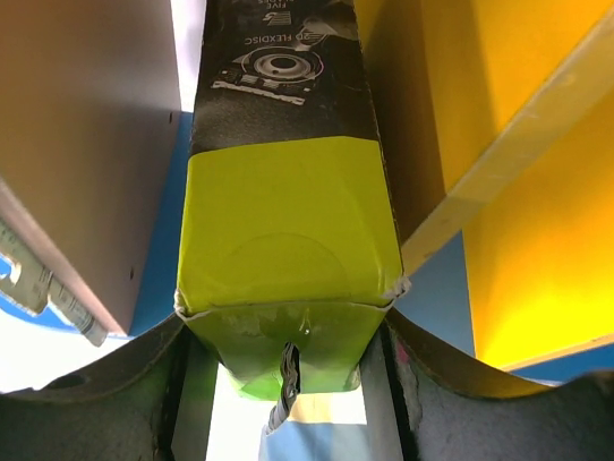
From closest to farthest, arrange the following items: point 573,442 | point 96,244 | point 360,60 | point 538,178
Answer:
point 573,442
point 360,60
point 96,244
point 538,178

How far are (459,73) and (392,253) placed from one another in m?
0.055

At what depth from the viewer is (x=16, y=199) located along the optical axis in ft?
0.429

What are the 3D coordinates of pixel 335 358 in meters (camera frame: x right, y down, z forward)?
(0.008, 0.036, 0.125)

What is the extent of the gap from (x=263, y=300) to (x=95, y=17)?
6.18 inches

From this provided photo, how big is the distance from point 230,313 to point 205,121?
48 millimetres

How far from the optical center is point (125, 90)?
22.8cm

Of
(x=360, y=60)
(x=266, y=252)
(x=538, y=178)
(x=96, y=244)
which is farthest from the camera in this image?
(x=538, y=178)

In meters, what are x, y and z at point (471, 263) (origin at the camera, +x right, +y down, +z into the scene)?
(0.132, 0.026, 0.357)

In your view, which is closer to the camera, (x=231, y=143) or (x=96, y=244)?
(x=231, y=143)

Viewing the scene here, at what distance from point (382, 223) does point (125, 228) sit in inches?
7.80

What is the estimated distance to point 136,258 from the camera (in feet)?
0.944

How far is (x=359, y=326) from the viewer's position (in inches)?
4.10

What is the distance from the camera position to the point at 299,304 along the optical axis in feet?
0.305

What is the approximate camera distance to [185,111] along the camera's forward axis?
0.381 metres

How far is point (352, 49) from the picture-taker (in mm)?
125

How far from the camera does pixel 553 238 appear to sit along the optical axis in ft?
0.877

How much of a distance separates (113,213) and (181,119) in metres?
0.169

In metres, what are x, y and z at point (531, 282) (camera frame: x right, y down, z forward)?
(0.142, 0.033, 0.282)

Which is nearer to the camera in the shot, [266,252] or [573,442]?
[573,442]

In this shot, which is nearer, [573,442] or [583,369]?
[573,442]

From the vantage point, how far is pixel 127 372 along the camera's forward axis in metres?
0.077

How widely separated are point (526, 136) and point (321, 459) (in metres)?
0.740
